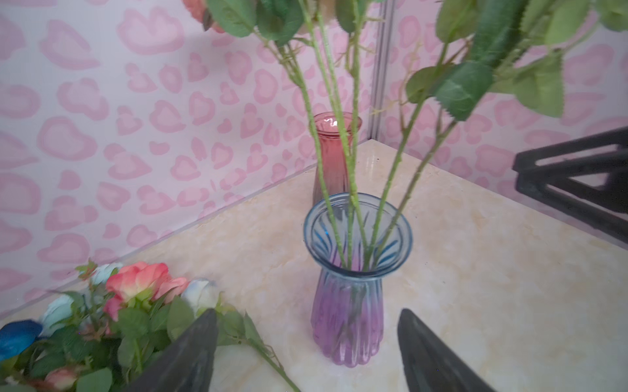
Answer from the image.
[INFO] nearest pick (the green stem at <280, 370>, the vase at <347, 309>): The vase
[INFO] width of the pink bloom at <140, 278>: 6cm
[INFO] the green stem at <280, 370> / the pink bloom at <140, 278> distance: 25cm
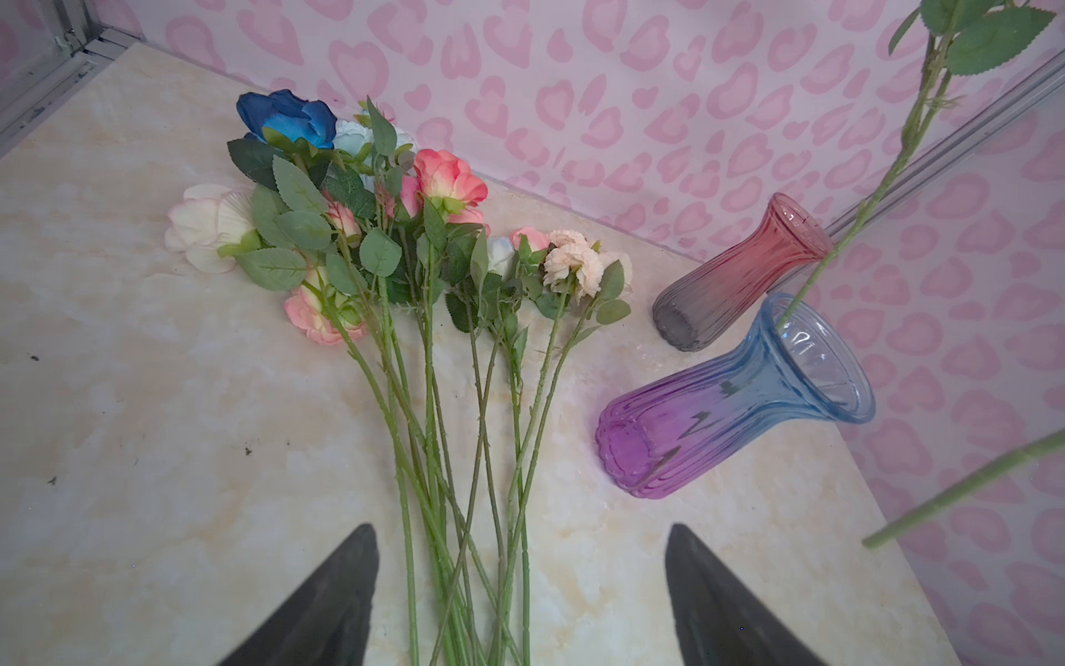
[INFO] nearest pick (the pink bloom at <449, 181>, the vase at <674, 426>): The vase
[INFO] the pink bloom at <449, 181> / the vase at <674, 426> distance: 33cm
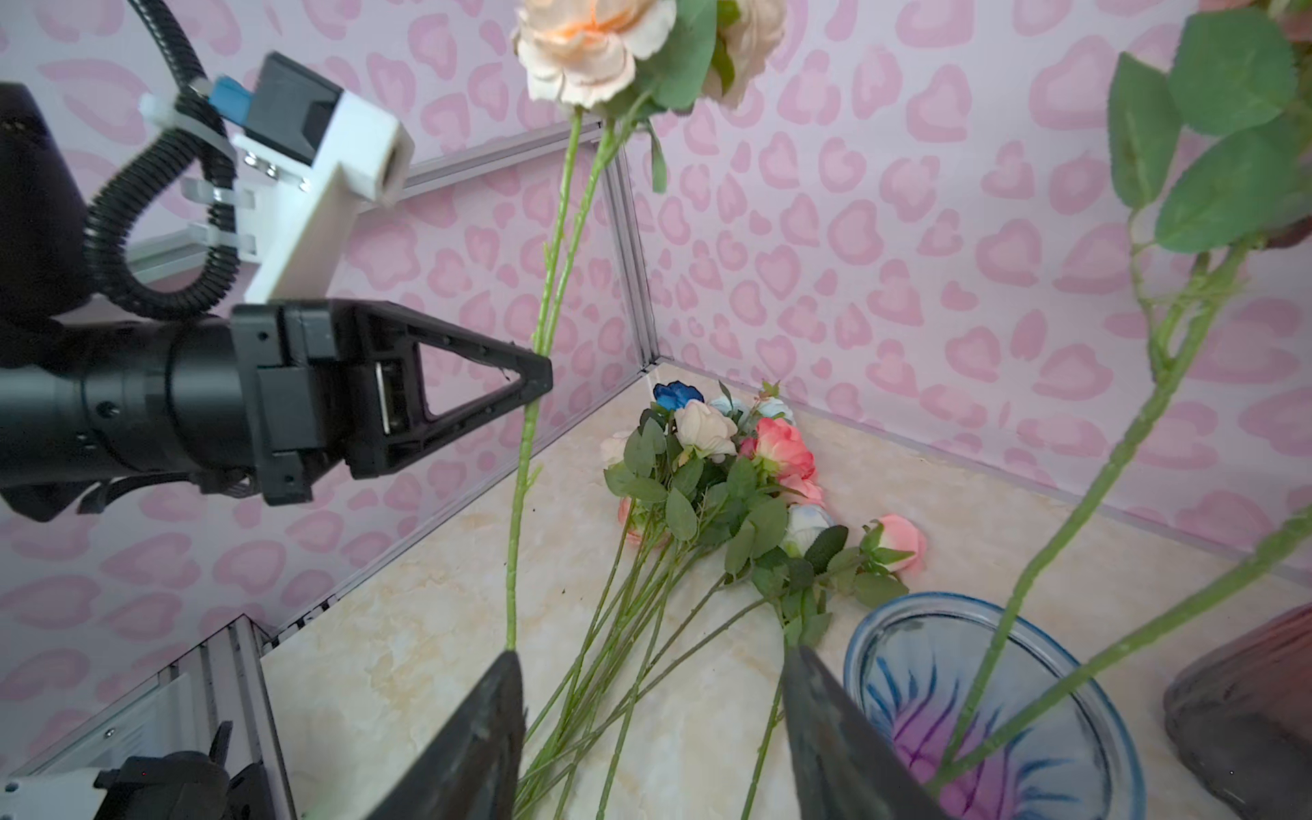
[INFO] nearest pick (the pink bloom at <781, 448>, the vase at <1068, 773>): The vase
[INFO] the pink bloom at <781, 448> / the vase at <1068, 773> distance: 37cm
